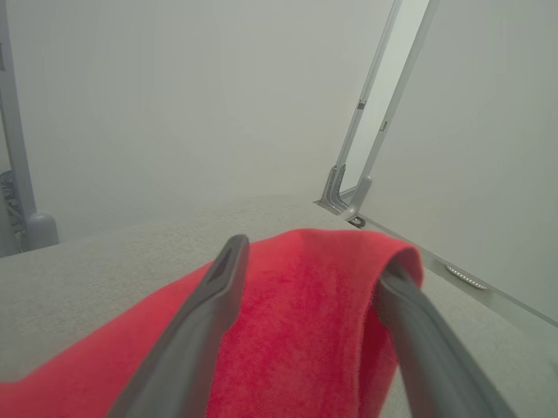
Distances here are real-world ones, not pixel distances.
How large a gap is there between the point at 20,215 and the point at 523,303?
118.7 centimetres

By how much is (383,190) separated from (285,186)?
0.356 m

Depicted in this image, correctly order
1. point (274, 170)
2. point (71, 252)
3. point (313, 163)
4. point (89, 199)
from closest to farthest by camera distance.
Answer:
point (71, 252) < point (89, 199) < point (274, 170) < point (313, 163)

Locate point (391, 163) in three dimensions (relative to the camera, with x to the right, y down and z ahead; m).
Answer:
(0.393, -0.161, 0.959)

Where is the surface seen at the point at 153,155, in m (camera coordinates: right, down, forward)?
(-0.248, -0.107, 0.587)

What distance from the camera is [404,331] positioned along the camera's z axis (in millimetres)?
68

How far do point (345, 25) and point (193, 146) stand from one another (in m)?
0.528

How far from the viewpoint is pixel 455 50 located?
2.528 feet

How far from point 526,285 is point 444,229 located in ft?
0.880

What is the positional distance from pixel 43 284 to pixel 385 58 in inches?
41.99

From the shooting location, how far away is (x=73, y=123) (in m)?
0.469

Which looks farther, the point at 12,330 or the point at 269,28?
the point at 269,28

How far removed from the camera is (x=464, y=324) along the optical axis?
0.312 m

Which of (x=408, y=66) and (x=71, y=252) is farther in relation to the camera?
(x=408, y=66)

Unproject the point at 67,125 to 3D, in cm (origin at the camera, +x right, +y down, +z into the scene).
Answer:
(-32.9, -13.1, 46.6)

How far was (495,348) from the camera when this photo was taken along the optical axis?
28.6 cm

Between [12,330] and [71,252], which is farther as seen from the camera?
[71,252]

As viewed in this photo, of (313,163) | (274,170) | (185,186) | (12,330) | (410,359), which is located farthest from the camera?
(313,163)

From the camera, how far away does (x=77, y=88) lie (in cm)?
44.7

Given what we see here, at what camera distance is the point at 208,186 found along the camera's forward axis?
0.729m

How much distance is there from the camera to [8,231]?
48.6 centimetres

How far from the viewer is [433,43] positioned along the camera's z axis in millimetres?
808

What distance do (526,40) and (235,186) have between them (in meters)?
0.867
